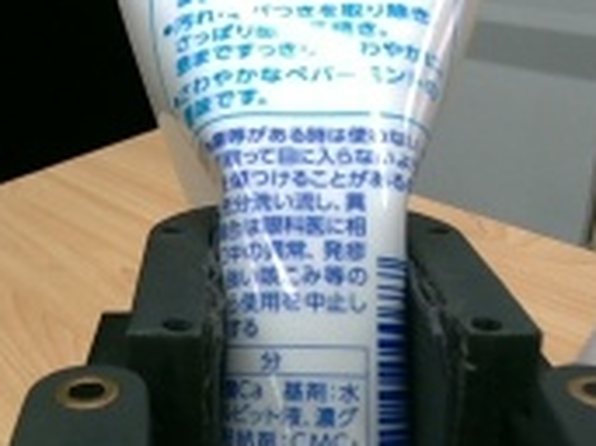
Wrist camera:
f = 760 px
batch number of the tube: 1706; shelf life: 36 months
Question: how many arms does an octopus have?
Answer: an octopus has eight arms.

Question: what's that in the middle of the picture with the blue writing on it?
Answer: a white squeeze tube, probably toothpaste

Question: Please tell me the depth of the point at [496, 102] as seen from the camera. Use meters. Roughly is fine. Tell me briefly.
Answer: The estimated depth of the point at [496, 102] from the camera is 1.4m.

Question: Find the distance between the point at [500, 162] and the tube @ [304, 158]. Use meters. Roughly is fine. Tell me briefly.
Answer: The tube @ [304, 158] lies at a distance from the point at [500, 162] of about 1.4m.

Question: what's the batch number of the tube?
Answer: the tube's batch number is 1706.

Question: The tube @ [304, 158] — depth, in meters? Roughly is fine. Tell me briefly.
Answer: The distance between the lens and the tube @ [304, 158] is 0.1m.

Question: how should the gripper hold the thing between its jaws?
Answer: gently, so the contents don't squeeze out

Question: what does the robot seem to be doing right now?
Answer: gripping a tube

